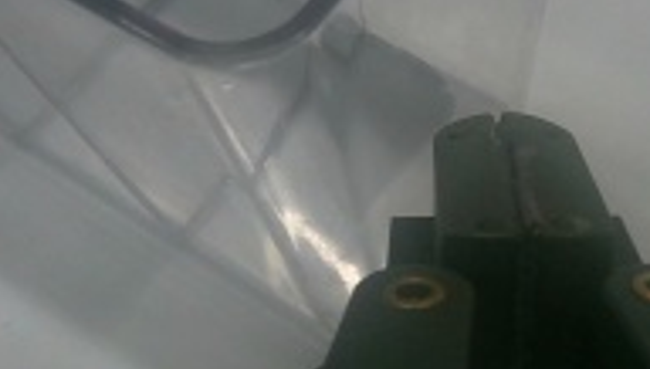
Of the two, point 292,350 and point 495,211, the farther is point 292,350.
For point 556,272 versus point 62,167, the deeper object is point 62,167.
The distance between the lens and point 123,194 is 148mm.
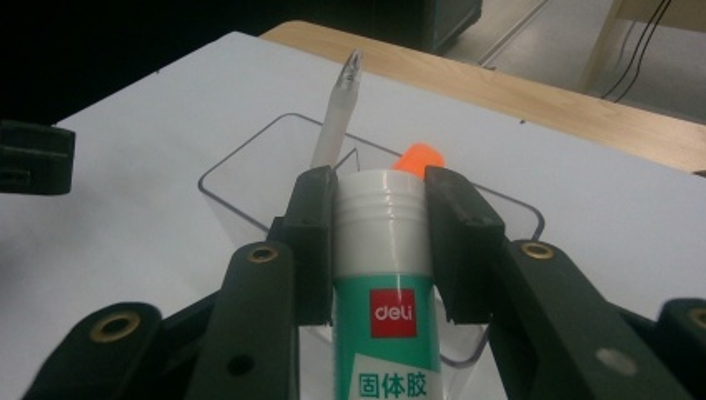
Of the two, point 531,189 and point 233,232, the farther is point 531,189.
For point 313,75 versus point 623,170, the deeper object is point 313,75.
The distance between the lens and point 538,205 is 258mm.
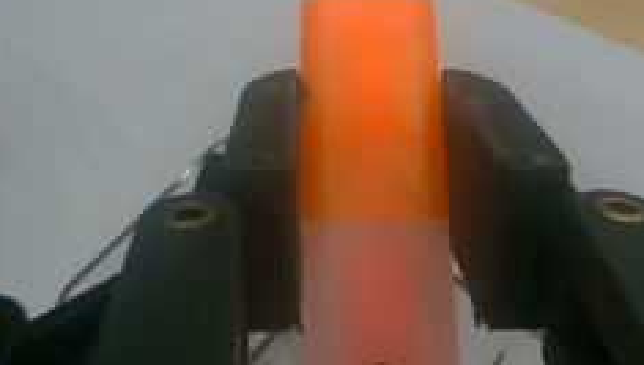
Of the two, point 634,185 and point 494,69, the farther is point 494,69.
The distance between the lens and point 472,37 is 303mm.
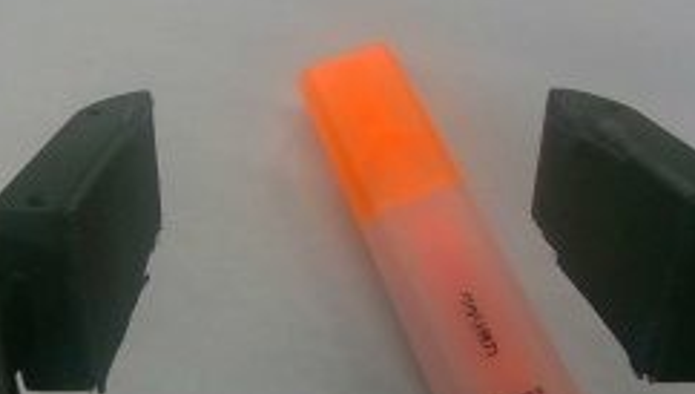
Of the two, point 549,171 and point 67,257, the farther is point 549,171.
The distance between the lens and point 417,214 is 130mm.
